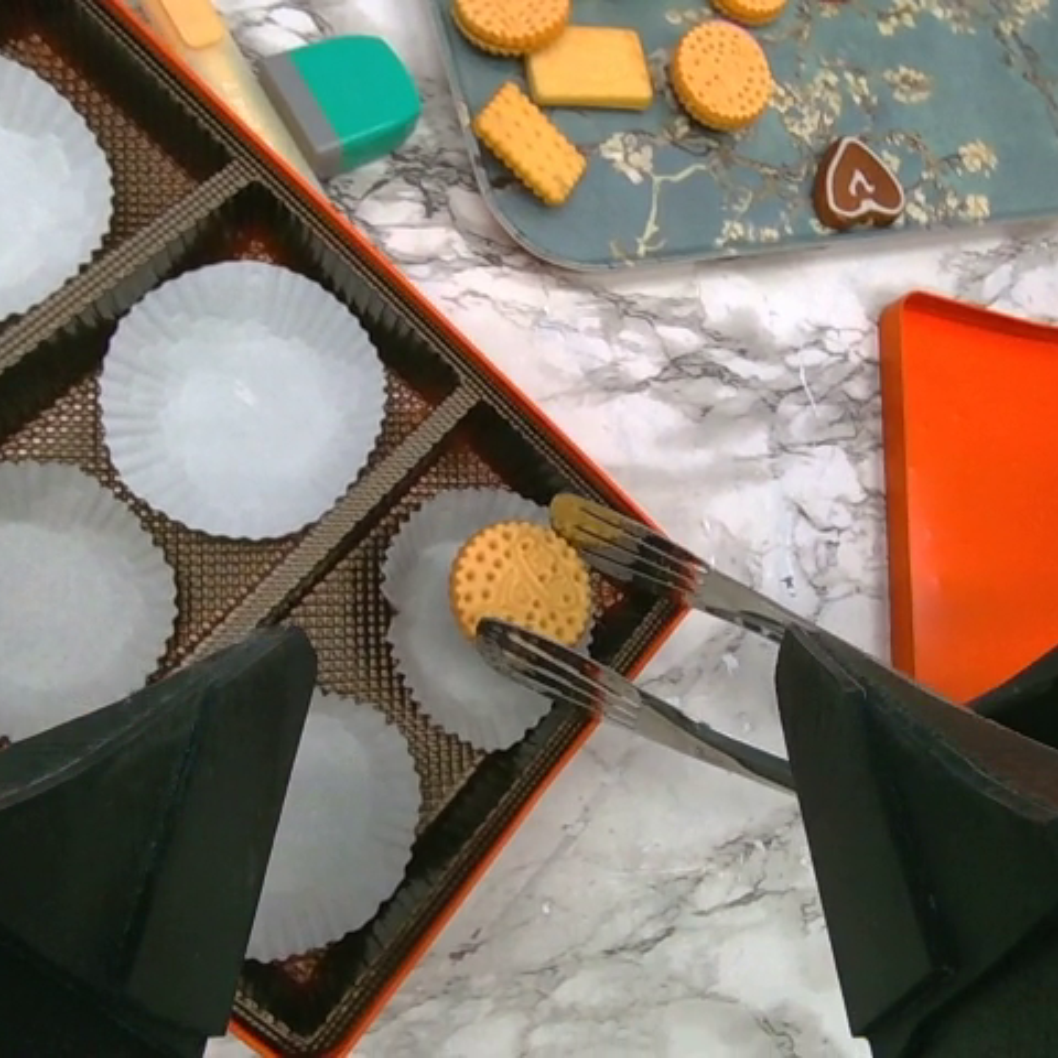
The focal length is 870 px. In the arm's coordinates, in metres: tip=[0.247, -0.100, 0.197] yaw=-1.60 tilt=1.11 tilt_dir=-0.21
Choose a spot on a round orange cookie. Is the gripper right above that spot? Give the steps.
Round orange cookie: pixel (521, 583)
Where the gripper would land: (400, 683)
Offset right in the image ≈ 0.037 m
Offset up in the image ≈ 0.033 m
Image right, in the arm's axes = (cos(yaw), sin(yaw)) = (cos(-1.60), sin(-1.60)) = (-0.029, -1.000)
Image up, in the arm's axes = (-sin(yaw), cos(yaw)) = (1.000, -0.029)
Move = offset right × image right + offset up × image up = 0.037 × (-0.029, -1.000) + 0.033 × (1.000, -0.029) = (0.032, -0.038) m
Target = tip + move = (0.247, -0.100) + (0.032, -0.038) = (0.279, -0.138) m
Distance to move = √(0.032² + (-0.038)²) = 0.050 m
Lined up (within 0.02 m)? 0.050 ≥ 0.02, so no
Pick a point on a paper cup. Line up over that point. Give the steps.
Paper cup: pixel (419, 684)
Where the gripper would land: (400, 683)
Offset right in the image ≈ 0.007 m
Offset up in the image ≈ -0.001 m
Image right, in the arm's axes = (cos(yaw), sin(yaw)) = (cos(-1.60), sin(-1.60)) = (-0.029, -1.000)
Image up, in the arm's axes = (-sin(yaw), cos(yaw)) = (1.000, -0.029)
Move = offset right × image right + offset up × image up = 0.007 × (-0.029, -1.000) + (-0.001) × (1.000, -0.029) = (-0.001, -0.007) m
Target = tip + move = (0.247, -0.100) + (-0.001, -0.007) = (0.246, -0.107) m
Distance to move = √((-0.001)² + (-0.007)²) = 0.007 m
Lined up before the move (within 0.02 m)? 0.007 < 0.02, so yes
